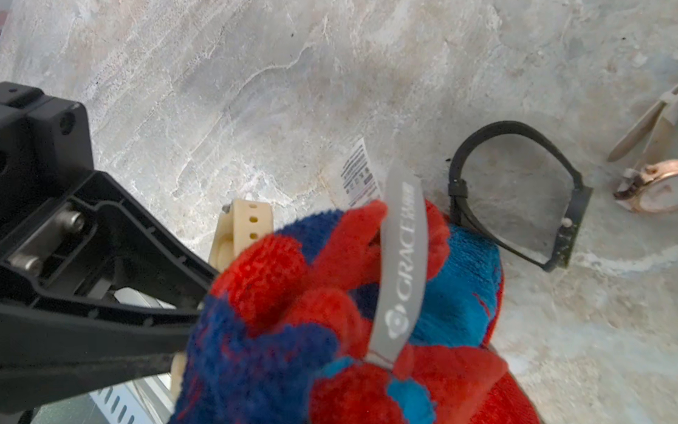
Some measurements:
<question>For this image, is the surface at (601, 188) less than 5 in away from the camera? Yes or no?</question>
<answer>No.</answer>
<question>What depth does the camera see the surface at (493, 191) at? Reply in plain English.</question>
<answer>10.2 in or so.</answer>
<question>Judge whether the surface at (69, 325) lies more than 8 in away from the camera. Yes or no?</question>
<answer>No.</answer>
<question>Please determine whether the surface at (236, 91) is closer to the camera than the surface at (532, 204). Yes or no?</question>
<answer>No.</answer>
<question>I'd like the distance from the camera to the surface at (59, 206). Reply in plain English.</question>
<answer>Looks like 4.8 in.</answer>
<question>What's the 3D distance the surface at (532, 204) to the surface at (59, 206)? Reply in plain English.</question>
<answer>roughly 9.3 in</answer>
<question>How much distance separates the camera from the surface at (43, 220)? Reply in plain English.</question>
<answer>The depth is 4.6 in.</answer>
